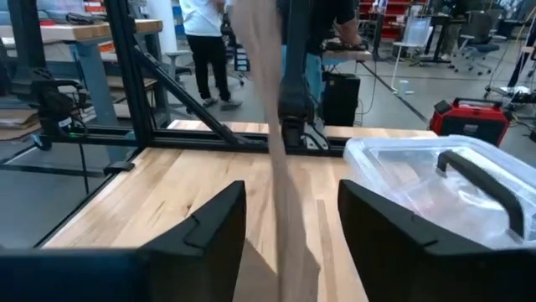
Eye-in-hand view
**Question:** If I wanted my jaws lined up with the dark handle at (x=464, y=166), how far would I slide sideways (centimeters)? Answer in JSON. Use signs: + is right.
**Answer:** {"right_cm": 17.8}

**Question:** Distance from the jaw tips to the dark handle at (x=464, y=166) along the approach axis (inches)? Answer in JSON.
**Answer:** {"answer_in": 5.4}

